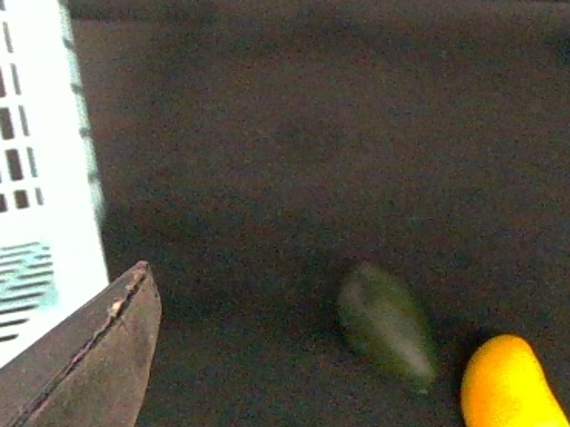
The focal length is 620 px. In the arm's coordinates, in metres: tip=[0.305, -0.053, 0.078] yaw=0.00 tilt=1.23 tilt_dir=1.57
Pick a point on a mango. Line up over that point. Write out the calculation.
Mango: at (521, 426)
Going straight down, the gripper lands: below the picture
Offset right in the picture ≈ 0.098 m
Offset up in the picture ≈ 0.063 m
Picture right, in the arm's axes = (cos(yaw), sin(yaw)) = (cos(0.00), sin(0.00)) = (1.000, 0.000)
Picture up, in the arm's axes = (-sin(yaw), cos(yaw)) = (0.000, 1.000)
Move = offset right × picture right + offset up × picture up = 0.098 × (1.000, 0.000) + 0.063 × (0.000, 1.000) = (0.098, 0.063) m
Goal = tip + move = (0.305, -0.053) + (0.098, 0.063) = (0.403, 0.010) m
Length of the move = √(0.098² + 0.063²) = 0.117 m
Lined up to begin with (within 0.02 m)? 0.117 ≥ 0.02, so no
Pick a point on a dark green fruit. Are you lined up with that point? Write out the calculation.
Dark green fruit: at (390, 324)
Going straight down, the gripper lands: below the picture
Offset right in the picture ≈ 0.019 m
Offset up in the picture ≈ 0.130 m
Picture right, in the arm's axes = (cos(yaw), sin(yaw)) = (cos(0.00), sin(0.00)) = (1.000, 0.000)
Picture up, in the arm's axes = (-sin(yaw), cos(yaw)) = (0.000, 1.000)
Move = offset right × picture right + offset up × picture up = 0.019 × (1.000, 0.000) + 0.130 × (0.000, 1.000) = (0.019, 0.130) m
Goal = tip + move = (0.305, -0.053) + (0.019, 0.130) = (0.324, 0.077) m
Length of the move = √(0.019² + 0.130²) = 0.131 m
Lined up (within 0.02 m)? 0.131 ≥ 0.02, so no
